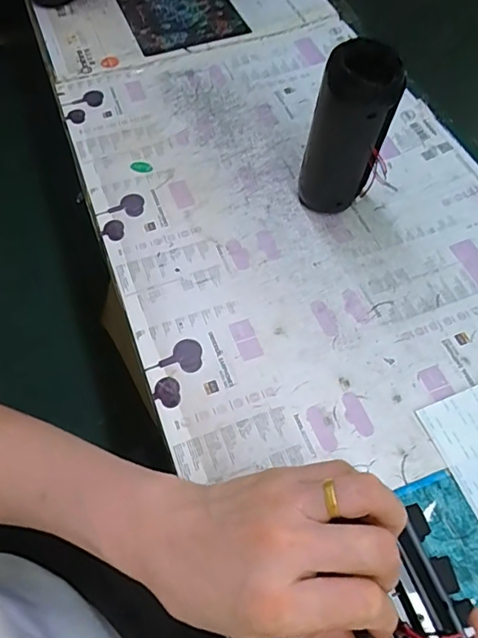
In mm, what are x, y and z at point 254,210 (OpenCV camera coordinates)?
(16, -106, 491)

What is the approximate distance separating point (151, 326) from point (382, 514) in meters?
0.25

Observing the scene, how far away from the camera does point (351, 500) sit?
24.3 cm

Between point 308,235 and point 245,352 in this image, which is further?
point 308,235

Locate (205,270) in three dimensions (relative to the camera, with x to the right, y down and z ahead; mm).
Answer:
(-30, -44, 454)

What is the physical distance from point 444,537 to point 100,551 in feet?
0.75

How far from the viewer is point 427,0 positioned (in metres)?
0.71

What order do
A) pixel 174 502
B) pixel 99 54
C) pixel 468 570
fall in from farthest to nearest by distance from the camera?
pixel 99 54, pixel 468 570, pixel 174 502

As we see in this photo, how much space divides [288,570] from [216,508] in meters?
0.06

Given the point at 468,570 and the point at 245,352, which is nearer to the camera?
the point at 468,570

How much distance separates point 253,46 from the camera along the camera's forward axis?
2.086 feet

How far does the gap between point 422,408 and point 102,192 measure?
362mm

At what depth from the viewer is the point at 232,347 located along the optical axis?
414 millimetres

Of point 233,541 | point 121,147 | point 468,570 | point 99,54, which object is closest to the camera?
point 233,541

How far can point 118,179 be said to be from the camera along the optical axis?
0.51 meters

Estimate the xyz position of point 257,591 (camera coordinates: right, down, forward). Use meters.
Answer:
(0.008, 0.124, 0.227)

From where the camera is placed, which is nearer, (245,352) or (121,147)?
(245,352)

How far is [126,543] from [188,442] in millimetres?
104

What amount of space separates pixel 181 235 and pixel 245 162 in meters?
0.12

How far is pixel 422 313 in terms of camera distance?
0.43 meters

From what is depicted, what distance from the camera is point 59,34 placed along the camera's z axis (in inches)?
25.71

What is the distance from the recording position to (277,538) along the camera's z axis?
0.772 feet

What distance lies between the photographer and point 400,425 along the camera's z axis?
1.241ft
